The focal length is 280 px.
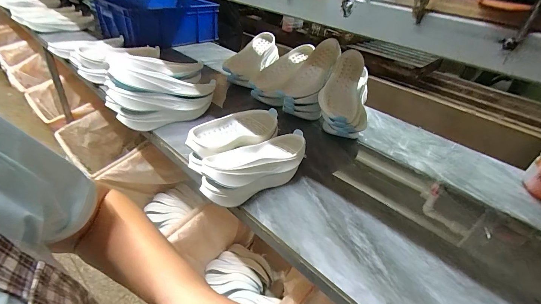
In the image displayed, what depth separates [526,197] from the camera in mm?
637

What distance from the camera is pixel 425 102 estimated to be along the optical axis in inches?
61.74

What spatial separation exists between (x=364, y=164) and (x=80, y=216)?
646mm

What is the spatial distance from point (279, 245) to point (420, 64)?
56.55 inches

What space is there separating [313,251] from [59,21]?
1651 mm

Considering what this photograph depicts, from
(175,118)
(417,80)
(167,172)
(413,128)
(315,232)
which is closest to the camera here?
(315,232)

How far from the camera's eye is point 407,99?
5.245ft

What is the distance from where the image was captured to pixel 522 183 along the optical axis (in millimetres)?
676

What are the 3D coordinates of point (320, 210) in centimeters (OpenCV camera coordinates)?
(10.1, 11.8, 55.7)

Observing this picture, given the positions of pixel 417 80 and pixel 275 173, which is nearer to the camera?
pixel 275 173

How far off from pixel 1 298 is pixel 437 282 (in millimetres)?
527

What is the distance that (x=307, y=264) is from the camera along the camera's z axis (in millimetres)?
460

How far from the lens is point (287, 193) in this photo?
586mm

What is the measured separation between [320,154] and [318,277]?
1.219ft

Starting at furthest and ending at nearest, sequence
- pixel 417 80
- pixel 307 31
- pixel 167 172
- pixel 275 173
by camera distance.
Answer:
pixel 307 31 > pixel 417 80 > pixel 167 172 > pixel 275 173

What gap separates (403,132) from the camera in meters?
0.836

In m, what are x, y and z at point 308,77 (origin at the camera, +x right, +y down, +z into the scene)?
(0.114, -0.223, 0.824)

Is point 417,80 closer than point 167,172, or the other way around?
point 167,172

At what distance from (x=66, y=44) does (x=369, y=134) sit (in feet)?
3.743

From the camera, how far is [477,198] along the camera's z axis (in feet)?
2.032

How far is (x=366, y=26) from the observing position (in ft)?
0.788

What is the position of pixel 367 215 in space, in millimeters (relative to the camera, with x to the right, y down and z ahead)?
(192, 127, 550)

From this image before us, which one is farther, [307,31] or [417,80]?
[307,31]
